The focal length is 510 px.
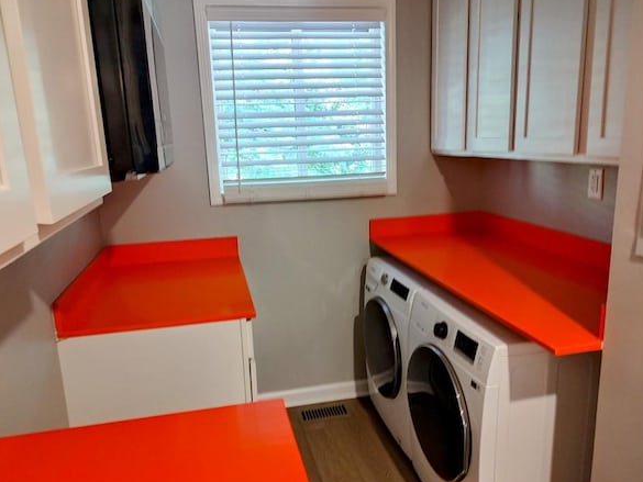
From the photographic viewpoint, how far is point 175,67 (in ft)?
7.89

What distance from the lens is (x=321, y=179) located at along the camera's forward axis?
266 centimetres

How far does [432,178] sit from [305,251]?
0.81 meters

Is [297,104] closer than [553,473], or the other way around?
[553,473]

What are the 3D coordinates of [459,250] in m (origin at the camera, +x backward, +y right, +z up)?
(-2.49, 0.67, -0.05)

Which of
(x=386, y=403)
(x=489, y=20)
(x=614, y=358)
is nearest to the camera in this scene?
(x=614, y=358)

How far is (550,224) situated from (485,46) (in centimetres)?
86

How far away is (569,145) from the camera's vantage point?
1.69 metres

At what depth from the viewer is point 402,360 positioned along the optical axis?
221cm

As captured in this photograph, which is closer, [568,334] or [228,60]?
[568,334]

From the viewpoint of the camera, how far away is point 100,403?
1730 mm

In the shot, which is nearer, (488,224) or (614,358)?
(614,358)

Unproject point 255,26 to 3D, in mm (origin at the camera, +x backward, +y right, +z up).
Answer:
(-2445, -314, 1018)

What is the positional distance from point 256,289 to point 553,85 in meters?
1.68

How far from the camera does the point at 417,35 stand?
2.62 m

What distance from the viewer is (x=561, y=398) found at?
64.3 inches

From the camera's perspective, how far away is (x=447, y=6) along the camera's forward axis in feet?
8.00

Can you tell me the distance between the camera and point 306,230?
8.88 ft

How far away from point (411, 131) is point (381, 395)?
4.52 ft

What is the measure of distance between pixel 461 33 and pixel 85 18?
1.67 metres

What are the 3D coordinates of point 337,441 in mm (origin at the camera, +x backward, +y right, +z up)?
(-2534, 82, -1002)

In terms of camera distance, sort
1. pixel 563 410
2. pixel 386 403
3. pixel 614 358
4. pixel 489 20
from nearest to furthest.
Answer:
pixel 614 358
pixel 563 410
pixel 489 20
pixel 386 403

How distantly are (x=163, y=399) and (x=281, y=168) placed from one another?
1301mm
